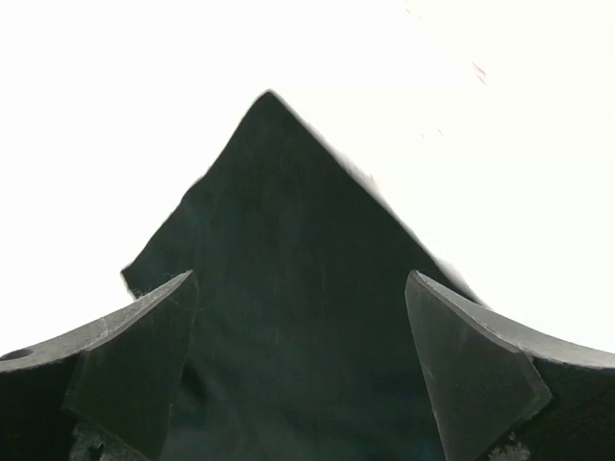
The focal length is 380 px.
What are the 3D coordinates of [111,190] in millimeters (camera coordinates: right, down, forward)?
(-147, -31, 283)

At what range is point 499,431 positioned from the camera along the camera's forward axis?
0.079 m

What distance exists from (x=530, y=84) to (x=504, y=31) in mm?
28

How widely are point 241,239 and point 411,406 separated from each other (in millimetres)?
138

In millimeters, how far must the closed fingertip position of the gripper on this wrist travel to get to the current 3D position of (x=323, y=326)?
82

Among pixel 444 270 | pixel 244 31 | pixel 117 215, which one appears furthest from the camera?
pixel 117 215

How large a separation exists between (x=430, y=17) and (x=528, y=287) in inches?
5.48

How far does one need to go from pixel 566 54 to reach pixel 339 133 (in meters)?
0.107

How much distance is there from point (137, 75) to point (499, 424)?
0.929ft

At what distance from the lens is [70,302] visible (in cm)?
31.8

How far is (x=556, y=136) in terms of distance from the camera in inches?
6.61

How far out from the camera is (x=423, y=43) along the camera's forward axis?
18.4 cm

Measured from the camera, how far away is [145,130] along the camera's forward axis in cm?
26.3

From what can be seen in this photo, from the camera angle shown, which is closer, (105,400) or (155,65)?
(105,400)

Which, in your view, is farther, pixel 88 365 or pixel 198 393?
pixel 198 393

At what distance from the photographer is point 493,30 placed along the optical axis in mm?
172

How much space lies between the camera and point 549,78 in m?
0.165

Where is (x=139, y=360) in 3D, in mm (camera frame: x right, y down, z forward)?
(-44, 34, 98)

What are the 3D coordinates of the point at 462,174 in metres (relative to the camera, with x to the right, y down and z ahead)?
(0.077, -0.028, 0.183)

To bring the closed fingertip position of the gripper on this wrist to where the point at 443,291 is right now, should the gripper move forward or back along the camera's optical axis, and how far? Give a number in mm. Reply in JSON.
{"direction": "back", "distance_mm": 28}

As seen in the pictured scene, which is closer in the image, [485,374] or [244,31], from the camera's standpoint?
[485,374]

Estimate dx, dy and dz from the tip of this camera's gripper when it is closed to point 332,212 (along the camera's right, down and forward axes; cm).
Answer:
(1.7, -3.1, 6.4)

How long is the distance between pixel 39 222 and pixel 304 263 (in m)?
0.253

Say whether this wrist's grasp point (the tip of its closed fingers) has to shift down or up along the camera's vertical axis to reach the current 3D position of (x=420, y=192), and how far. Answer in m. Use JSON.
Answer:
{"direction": "up", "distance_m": 0.041}

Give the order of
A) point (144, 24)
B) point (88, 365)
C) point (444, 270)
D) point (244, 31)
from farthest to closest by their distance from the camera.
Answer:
point (144, 24), point (244, 31), point (444, 270), point (88, 365)

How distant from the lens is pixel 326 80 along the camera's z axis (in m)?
0.206

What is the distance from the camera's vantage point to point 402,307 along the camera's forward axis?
201 mm
